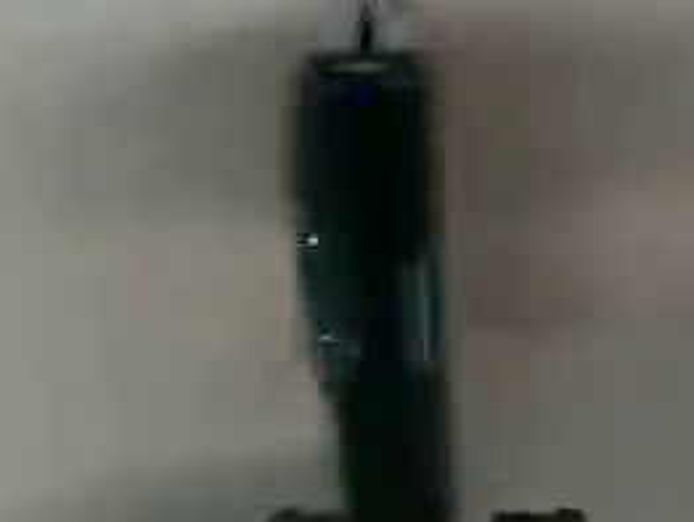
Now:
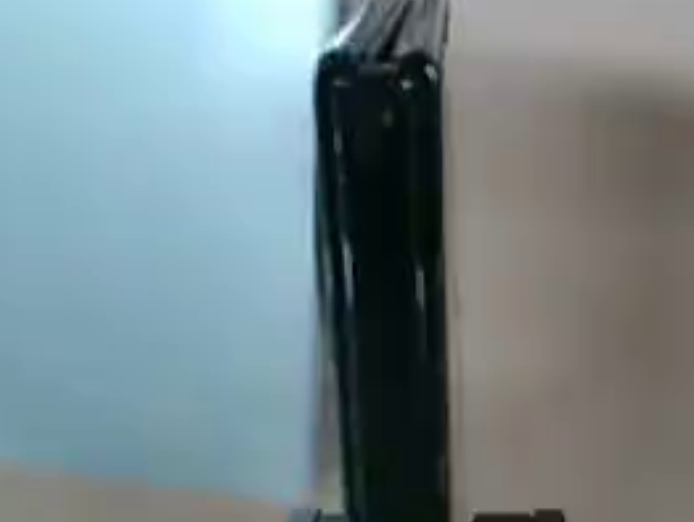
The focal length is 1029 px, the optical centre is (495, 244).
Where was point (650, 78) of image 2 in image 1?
out of view
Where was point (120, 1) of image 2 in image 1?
out of view
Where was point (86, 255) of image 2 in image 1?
out of view
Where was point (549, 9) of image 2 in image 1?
out of view
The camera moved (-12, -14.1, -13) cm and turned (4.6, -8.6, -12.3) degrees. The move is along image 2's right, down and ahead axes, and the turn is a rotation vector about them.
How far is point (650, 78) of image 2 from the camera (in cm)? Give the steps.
In image 1: out of view, so can't triangulate
Depth ≈ 26.3 cm
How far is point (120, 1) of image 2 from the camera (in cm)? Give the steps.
In image 1: out of view, so can't triangulate
Depth ≈ 26.2 cm
